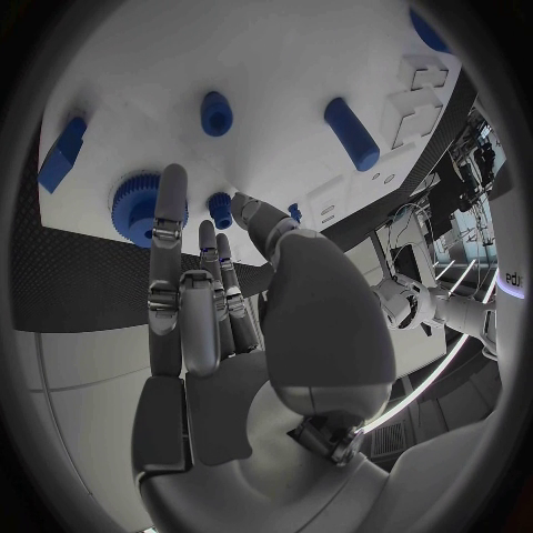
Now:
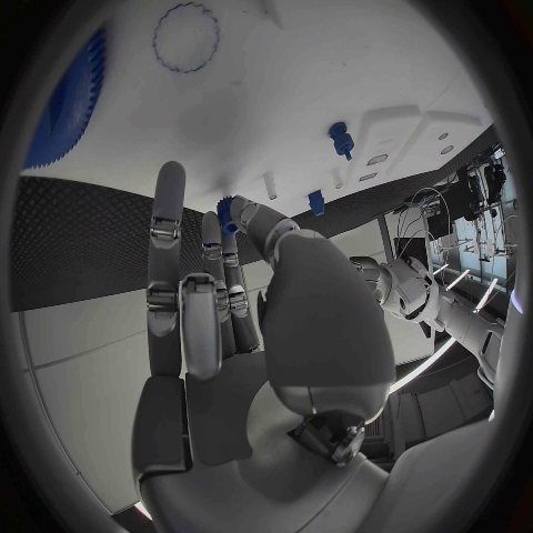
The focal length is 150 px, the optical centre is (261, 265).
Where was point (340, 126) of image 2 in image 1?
[292, 205]
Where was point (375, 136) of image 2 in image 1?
[320, 199]
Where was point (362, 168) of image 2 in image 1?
[321, 215]
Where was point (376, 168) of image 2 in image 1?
[334, 211]
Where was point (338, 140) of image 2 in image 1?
[291, 214]
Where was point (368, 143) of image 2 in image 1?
[316, 204]
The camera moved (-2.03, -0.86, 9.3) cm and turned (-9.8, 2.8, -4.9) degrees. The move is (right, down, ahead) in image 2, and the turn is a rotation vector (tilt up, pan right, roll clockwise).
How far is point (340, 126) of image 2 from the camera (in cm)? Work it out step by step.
In image 1: (292, 205)
Lens distortion: too large to triangulate
Depth by eye ≈ 8.3 cm
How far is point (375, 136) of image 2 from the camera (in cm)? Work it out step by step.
In image 1: (320, 199)
Lens distortion: too large to triangulate
Depth by eye ≈ 9.0 cm
